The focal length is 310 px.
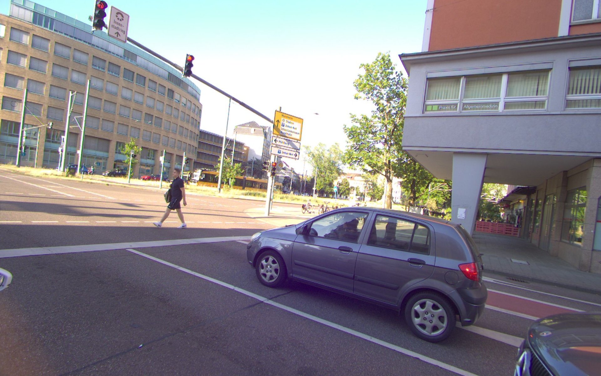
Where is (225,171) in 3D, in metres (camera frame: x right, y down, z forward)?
(-10.63, -3.34, 42.94)

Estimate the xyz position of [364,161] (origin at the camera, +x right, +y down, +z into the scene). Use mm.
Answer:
(5168, -2732, 25442)

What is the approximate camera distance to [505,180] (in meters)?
20.9

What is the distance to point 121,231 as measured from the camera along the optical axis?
7724 mm

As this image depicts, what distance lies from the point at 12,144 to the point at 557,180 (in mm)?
69499

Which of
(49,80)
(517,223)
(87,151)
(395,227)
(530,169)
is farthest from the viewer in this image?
(87,151)

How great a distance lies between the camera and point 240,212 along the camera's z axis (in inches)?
742

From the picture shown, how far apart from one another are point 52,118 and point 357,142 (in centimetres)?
5425

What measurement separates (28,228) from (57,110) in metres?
60.9

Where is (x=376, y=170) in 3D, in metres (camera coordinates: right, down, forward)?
(6.49, -2.17, 26.98)

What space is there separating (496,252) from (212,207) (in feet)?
50.2

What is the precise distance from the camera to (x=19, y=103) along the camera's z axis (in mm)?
49839

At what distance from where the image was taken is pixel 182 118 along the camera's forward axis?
3065 inches

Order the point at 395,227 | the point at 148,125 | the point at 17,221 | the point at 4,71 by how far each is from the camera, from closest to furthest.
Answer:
1. the point at 395,227
2. the point at 17,221
3. the point at 4,71
4. the point at 148,125

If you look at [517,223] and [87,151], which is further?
[87,151]

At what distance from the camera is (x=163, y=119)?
2792 inches

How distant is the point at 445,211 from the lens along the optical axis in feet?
115

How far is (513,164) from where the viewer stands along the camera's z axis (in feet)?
47.1

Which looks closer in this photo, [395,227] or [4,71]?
[395,227]

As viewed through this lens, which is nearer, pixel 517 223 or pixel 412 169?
pixel 517 223

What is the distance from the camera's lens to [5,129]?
50.9 m

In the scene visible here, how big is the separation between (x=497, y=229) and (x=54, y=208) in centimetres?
3380

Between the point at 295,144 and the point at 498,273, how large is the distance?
1237 centimetres
